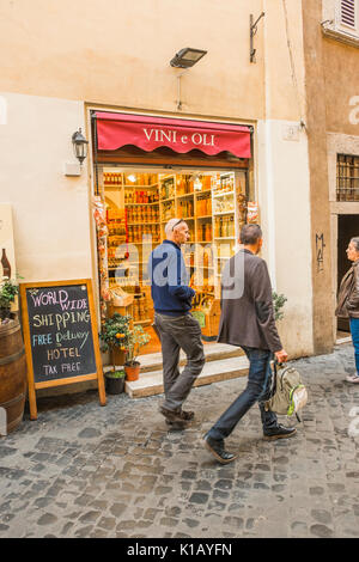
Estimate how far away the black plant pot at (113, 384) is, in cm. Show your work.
Opposite edges: (105, 385), (124, 385)
Physical span ≈ 23.7 cm
Apparent span = 124 − 105 = 19 px
Focal length ≈ 440 px
Distance from the camera = focal length × physical span / apparent span = 440 × 23.7 / 19 = 548.8 cm
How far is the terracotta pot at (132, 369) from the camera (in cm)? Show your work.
Opposite edges: (132, 360), (132, 381)
Physical span ≈ 26.1 cm
Apparent span = 381 − 360 = 21 px
Distance from the camera = focal length × physical span / apparent span = 440 × 26.1 / 21 = 546.9 cm
